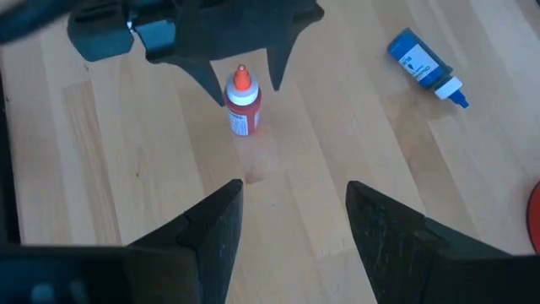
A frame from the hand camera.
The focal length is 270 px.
How far is the bottle from the end effector fingertips?
1: 7.4 cm
2: 15.4 cm
2
